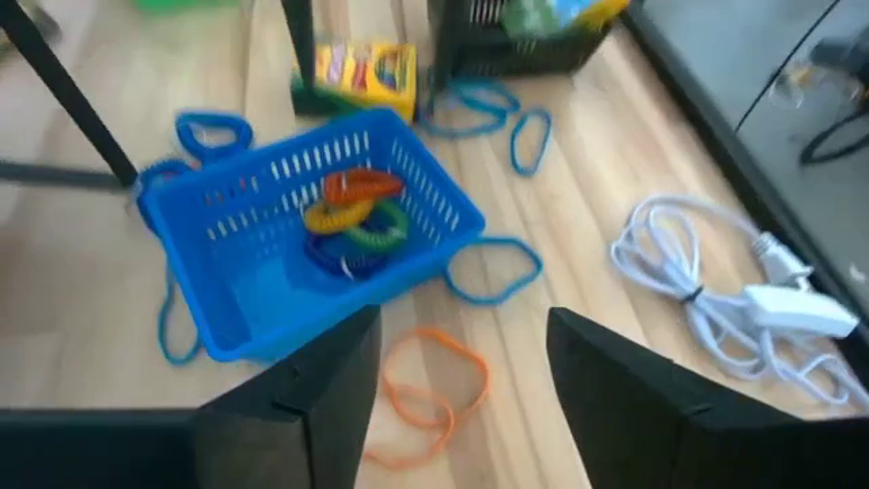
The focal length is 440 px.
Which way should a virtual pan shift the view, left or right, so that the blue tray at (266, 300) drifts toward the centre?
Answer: left
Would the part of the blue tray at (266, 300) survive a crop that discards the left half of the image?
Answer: no
